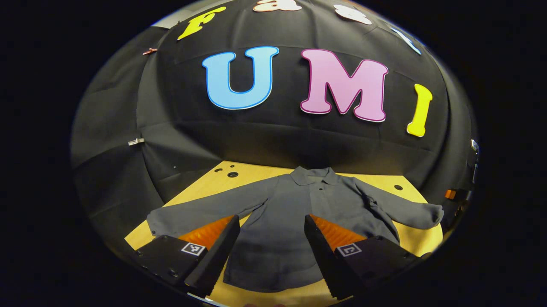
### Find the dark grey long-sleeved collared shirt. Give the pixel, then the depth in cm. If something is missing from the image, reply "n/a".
295,221, 35.1 centimetres

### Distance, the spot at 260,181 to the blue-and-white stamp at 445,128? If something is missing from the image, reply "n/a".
n/a

